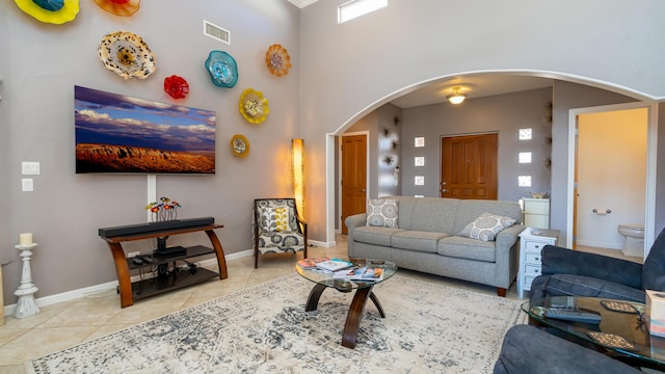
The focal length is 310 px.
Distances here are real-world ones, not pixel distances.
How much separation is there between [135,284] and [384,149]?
4.86 meters

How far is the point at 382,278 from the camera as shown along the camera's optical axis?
2.31 meters

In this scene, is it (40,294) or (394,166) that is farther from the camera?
(394,166)

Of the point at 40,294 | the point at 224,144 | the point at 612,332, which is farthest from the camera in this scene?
the point at 224,144

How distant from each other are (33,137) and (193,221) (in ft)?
5.13

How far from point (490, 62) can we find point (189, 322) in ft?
13.7

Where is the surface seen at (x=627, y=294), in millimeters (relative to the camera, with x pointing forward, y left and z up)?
(1746, -1664, -607)

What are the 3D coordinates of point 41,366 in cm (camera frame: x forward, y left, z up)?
(191, 180, -111)

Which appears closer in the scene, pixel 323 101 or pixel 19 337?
pixel 19 337

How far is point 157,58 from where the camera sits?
3604 millimetres

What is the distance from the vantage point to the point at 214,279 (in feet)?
11.8

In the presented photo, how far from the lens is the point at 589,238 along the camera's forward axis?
5.21 m

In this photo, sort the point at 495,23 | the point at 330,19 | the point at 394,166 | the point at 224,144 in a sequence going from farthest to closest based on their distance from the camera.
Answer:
1. the point at 394,166
2. the point at 330,19
3. the point at 224,144
4. the point at 495,23

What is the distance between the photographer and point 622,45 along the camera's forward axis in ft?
9.85

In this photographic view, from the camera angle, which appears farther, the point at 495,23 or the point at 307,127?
the point at 307,127

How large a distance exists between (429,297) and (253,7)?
4.66 meters

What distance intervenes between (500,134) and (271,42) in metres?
4.61

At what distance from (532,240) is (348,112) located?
3.09 metres

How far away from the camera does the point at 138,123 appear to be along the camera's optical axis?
11.0ft

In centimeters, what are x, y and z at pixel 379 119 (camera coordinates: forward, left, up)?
(626, -96, 136)

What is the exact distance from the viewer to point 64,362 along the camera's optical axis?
196cm

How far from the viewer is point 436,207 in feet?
13.5

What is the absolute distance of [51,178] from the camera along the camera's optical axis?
2.90 metres
